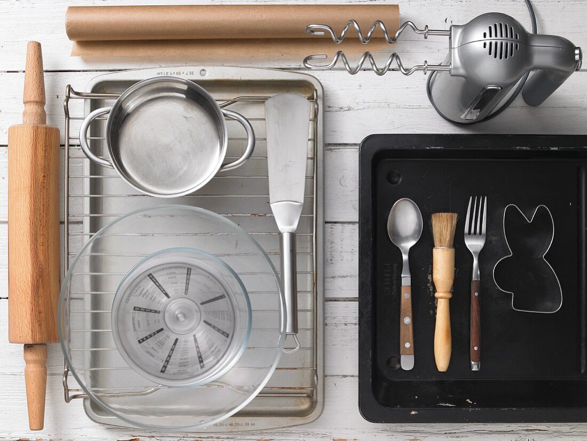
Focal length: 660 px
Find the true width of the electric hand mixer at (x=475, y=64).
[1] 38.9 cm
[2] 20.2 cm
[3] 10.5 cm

3

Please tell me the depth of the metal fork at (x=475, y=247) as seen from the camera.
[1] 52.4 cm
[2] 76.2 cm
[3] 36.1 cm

2

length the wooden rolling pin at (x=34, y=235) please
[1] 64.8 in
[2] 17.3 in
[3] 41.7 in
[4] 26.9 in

2

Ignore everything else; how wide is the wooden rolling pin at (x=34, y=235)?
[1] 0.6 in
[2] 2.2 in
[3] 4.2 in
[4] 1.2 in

2

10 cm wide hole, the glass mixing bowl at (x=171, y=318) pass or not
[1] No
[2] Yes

1

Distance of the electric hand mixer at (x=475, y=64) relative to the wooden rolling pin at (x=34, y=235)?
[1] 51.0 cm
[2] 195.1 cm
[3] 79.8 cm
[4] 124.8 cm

1

